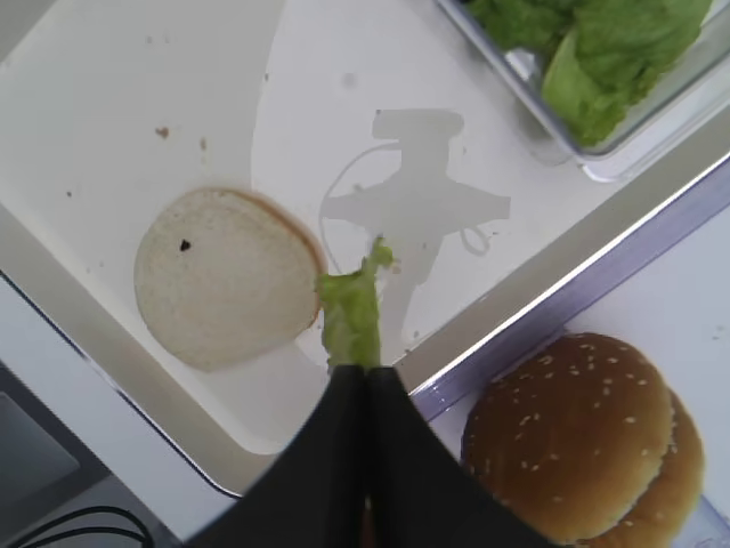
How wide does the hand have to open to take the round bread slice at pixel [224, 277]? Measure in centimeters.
8.8 cm.
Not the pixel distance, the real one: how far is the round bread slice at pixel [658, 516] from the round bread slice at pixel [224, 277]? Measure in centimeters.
19.9 cm.
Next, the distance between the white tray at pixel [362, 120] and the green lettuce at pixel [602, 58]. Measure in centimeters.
10.1 cm.
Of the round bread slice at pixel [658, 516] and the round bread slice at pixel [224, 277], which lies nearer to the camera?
The round bread slice at pixel [658, 516].
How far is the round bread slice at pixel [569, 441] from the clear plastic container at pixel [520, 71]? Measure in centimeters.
14.8 cm.
